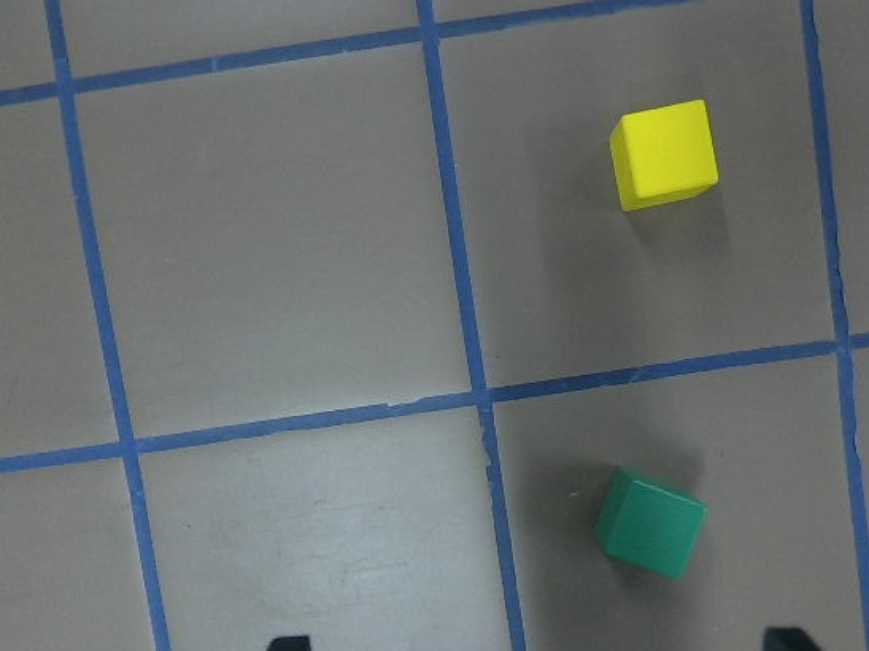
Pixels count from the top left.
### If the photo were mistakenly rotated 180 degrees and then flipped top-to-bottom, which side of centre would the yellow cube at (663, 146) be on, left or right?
left

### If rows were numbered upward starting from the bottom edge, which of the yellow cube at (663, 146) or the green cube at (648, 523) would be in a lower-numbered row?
the green cube

